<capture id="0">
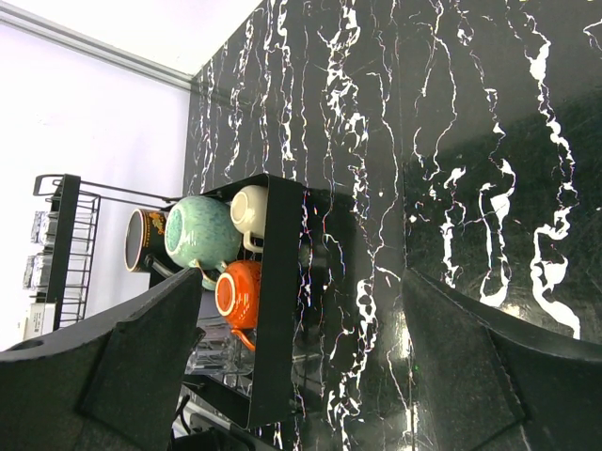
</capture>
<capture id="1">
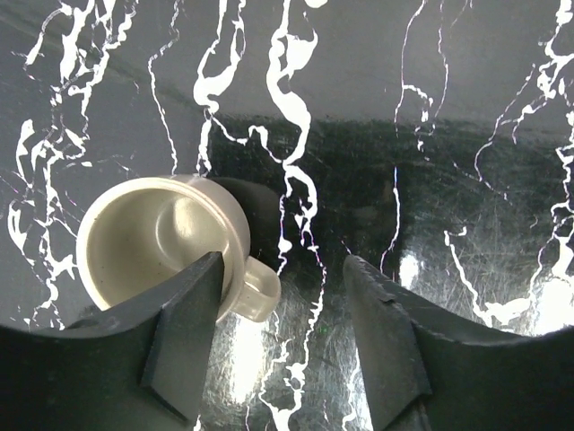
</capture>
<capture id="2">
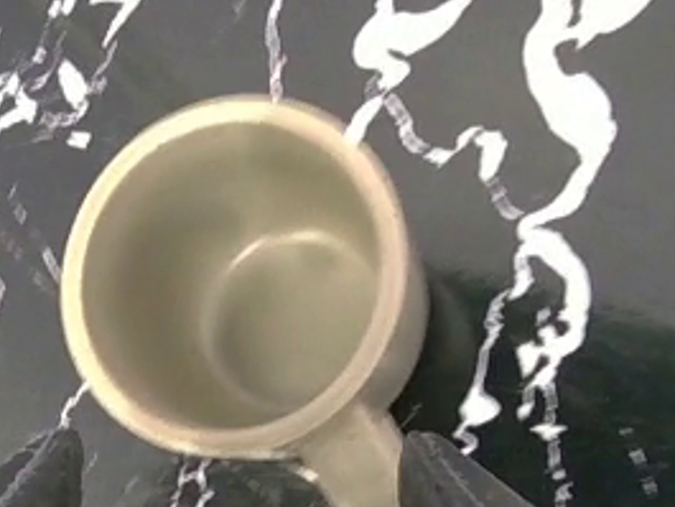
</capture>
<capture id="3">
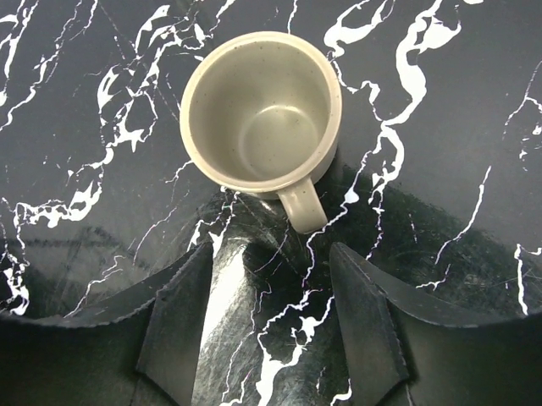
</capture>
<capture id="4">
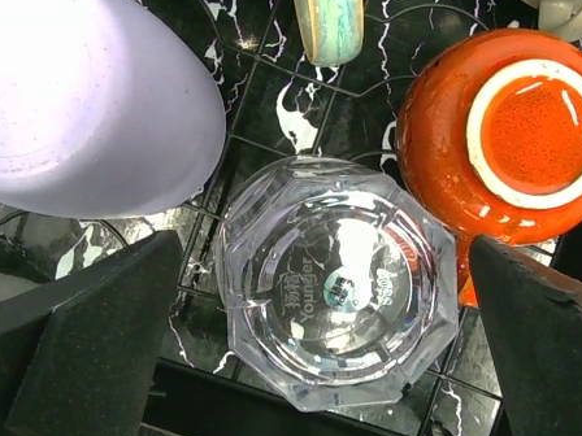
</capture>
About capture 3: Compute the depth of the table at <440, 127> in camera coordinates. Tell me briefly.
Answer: The depth is 16.7 cm.
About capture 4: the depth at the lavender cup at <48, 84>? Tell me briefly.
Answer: About 11.0 cm from the camera.
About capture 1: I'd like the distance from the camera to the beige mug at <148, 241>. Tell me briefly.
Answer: About 17.2 cm from the camera.
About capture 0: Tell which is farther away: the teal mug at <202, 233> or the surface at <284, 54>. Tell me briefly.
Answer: The surface at <284, 54> is more distant.
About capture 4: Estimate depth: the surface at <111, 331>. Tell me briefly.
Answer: About 10.9 cm from the camera.
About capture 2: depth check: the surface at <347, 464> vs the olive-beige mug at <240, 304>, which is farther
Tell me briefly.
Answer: The farther one is the olive-beige mug at <240, 304>.
